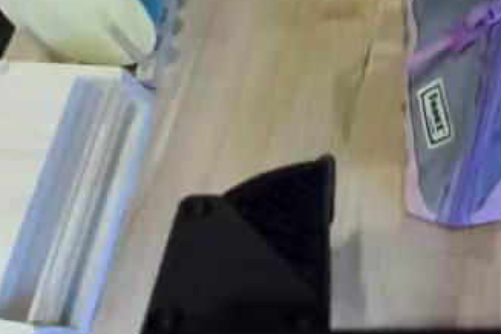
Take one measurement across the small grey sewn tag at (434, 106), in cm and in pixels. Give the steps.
True size: about 4.0 cm
Opposite edges: (429, 82), (442, 144)
Apparent size = sqrt((442 - 429)^2 + (144 - 82)^2) = 63 px
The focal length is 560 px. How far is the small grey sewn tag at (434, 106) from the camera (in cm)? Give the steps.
Distance from the camera = focal length * true size / apparent size = 560 * 4.0 / 63 = 35.6 cm
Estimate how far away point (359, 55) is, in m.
0.426
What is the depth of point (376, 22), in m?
0.436
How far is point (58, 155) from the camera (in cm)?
37.8
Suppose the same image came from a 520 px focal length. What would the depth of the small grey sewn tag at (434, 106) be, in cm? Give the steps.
Distance from the camera = focal length * true size / apparent size = 520 * 4.0 / 63 = 33.0 cm
